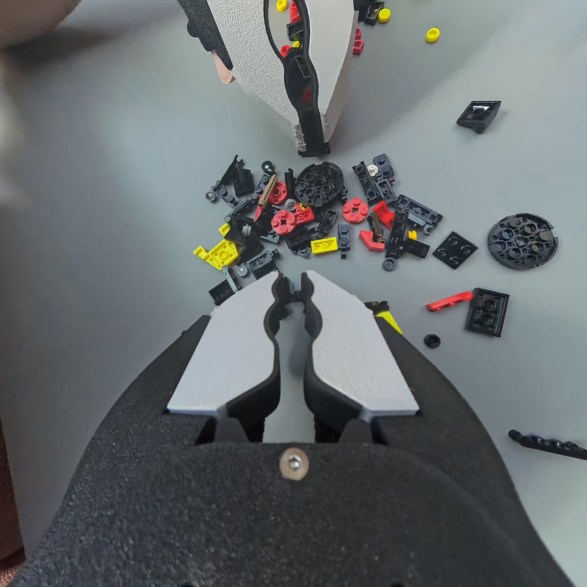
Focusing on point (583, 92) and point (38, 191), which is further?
point (38, 191)

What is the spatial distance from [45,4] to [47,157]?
12.3 cm

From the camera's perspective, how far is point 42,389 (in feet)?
0.602

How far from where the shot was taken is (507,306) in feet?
0.448

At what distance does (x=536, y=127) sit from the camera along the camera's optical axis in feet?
0.483

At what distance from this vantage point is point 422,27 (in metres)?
0.169

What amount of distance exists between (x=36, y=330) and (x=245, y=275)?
17.5cm

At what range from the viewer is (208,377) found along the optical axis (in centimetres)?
7.0

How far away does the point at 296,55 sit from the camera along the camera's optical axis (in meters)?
0.175

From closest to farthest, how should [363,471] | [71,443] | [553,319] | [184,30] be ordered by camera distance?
1. [363,471]
2. [553,319]
3. [71,443]
4. [184,30]

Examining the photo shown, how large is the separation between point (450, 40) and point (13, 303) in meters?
0.378

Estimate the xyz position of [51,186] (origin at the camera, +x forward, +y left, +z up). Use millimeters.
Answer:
(210, 207, 91)

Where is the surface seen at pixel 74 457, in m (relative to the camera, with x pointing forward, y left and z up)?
(0.171, 0.152, -0.114)

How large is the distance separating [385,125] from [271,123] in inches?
3.14

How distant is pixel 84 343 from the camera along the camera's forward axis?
0.599 feet

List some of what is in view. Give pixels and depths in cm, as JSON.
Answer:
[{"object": "black round plate", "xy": [319, 184], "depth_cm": 15.9}, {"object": "yellow bracket", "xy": [219, 252], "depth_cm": 16.8}, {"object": "red plate", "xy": [448, 301], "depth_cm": 13.5}]

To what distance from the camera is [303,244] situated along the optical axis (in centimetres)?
16.0
